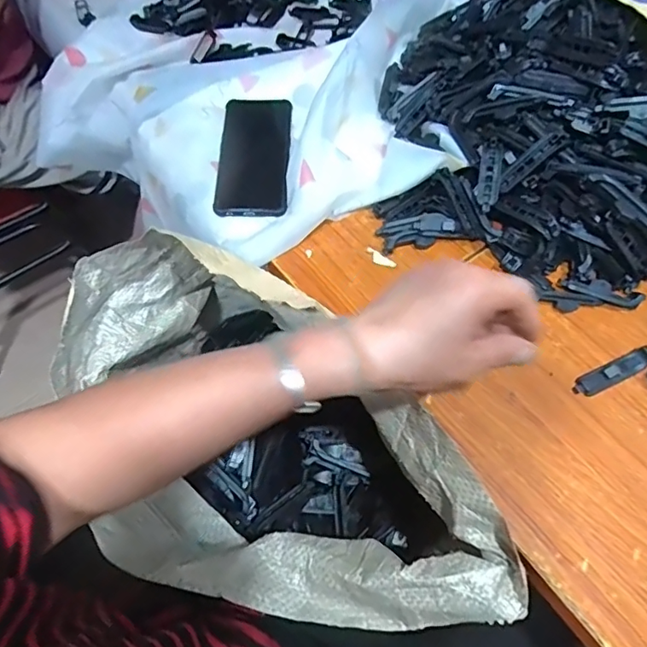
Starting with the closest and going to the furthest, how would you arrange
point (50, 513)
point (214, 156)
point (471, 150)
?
point (50, 513), point (471, 150), point (214, 156)

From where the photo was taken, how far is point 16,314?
1122 mm

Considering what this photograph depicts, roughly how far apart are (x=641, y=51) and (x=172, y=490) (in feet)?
1.87

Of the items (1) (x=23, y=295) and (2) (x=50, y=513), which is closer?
(2) (x=50, y=513)

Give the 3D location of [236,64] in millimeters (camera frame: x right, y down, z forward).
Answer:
(-106, -316, 604)

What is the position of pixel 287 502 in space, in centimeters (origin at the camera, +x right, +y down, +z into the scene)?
(-3.4, 17.0, 47.0)

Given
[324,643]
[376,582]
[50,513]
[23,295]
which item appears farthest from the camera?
[23,295]

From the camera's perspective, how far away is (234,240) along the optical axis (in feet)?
1.63

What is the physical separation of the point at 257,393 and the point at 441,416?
183mm

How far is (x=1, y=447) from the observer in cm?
27.5

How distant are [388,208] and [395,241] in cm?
4.0

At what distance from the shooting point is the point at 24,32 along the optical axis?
721 millimetres

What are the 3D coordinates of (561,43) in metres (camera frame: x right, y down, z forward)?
(0.220, -0.258, 0.458)

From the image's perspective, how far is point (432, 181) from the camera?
490 mm

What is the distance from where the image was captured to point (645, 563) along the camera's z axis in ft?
1.17

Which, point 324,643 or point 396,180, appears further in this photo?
point 396,180

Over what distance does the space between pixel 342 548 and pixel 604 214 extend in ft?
1.12

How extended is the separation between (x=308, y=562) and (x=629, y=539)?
9.34 inches

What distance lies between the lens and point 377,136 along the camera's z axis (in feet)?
1.91

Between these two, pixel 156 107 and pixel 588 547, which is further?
pixel 156 107

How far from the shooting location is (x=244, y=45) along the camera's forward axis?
631 millimetres

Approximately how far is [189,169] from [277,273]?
0.541 ft

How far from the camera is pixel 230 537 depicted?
0.42m
